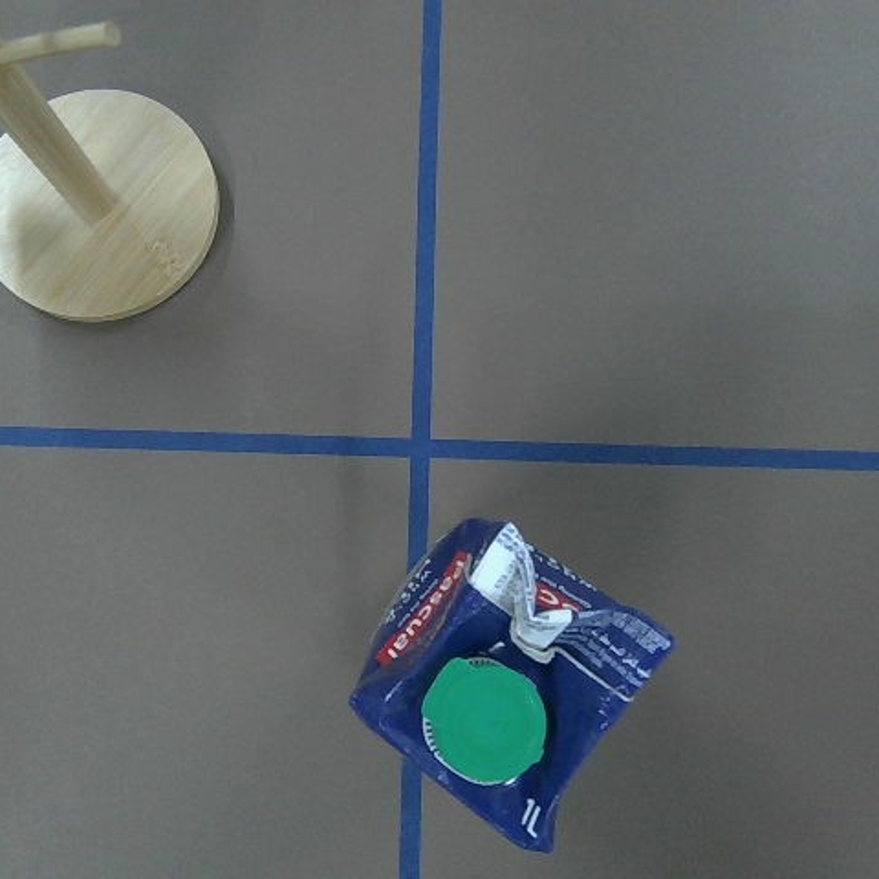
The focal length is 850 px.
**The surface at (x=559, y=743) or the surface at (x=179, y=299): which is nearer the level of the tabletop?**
It's the surface at (x=179, y=299).

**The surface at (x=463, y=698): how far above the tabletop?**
Its height is 19.5 centimeters.

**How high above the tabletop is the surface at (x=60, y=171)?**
It's 6.4 centimeters up.

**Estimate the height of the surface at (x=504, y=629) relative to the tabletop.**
It's 18.7 centimeters up.

